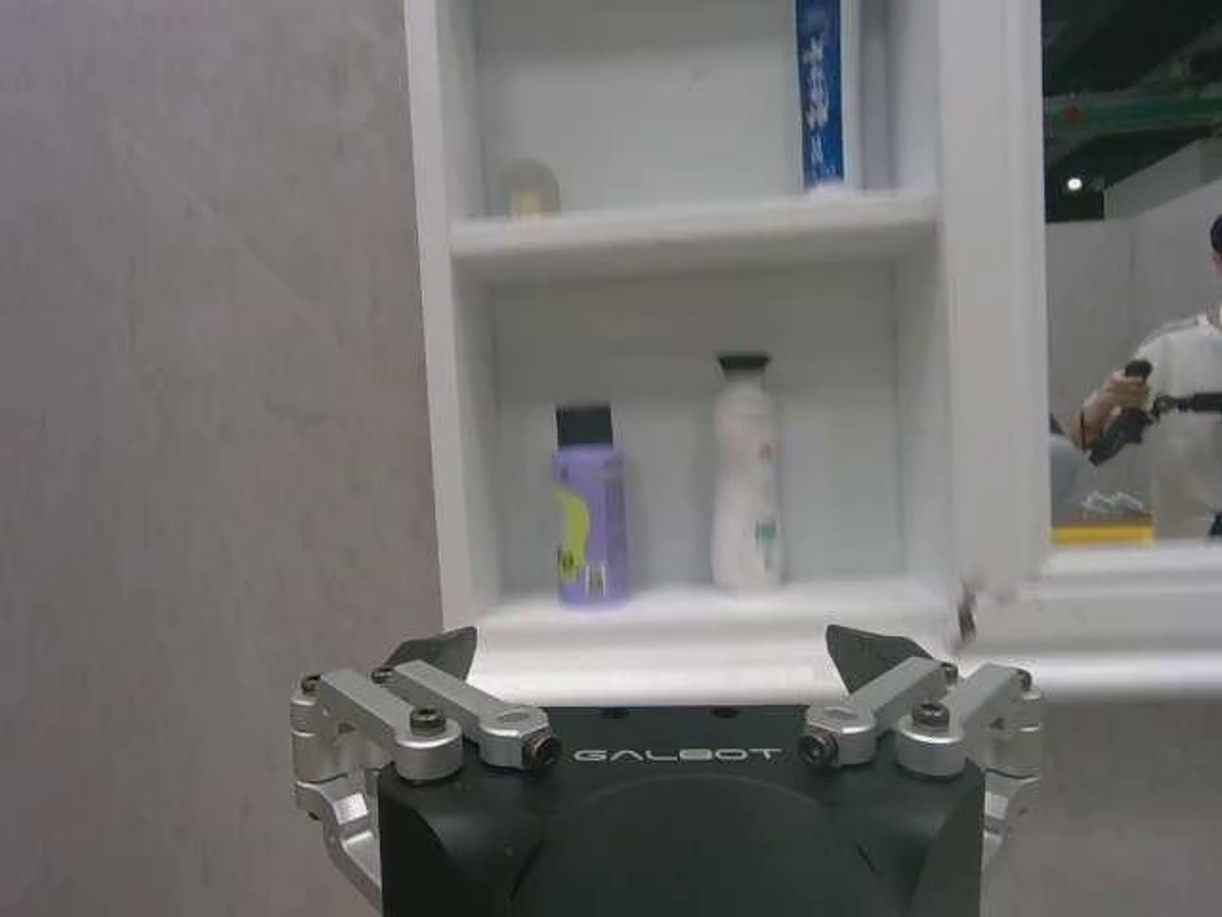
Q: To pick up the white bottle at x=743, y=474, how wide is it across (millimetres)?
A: 37 mm
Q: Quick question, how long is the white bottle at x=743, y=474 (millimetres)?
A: 142 mm
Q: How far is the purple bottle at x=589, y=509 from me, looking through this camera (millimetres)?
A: 441 mm
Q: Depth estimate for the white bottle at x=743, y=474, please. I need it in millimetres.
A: 451 mm
